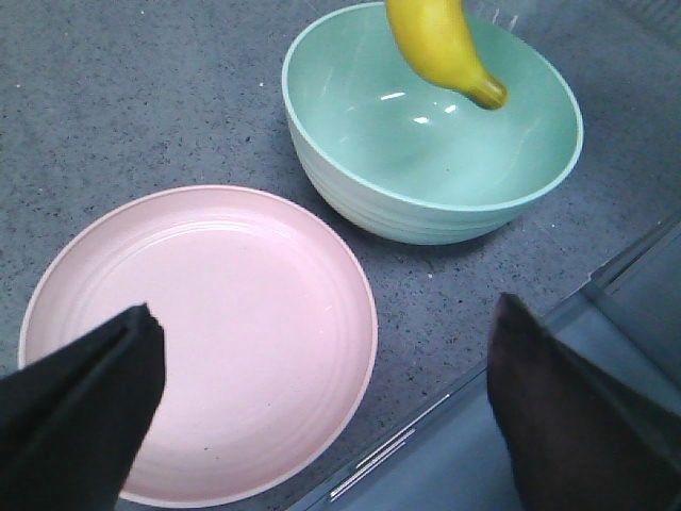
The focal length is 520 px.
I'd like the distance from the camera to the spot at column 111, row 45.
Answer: 46.6 centimeters or so.
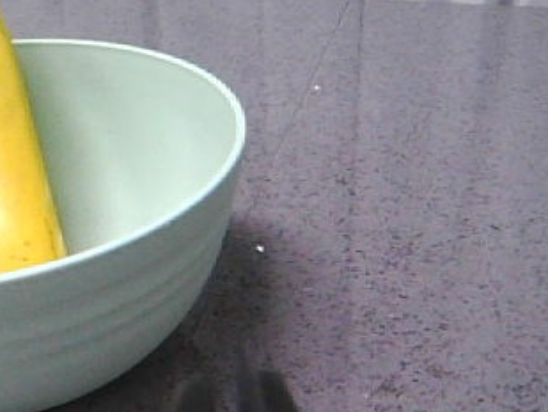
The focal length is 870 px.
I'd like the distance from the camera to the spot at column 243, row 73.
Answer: 61.9 centimeters or so.
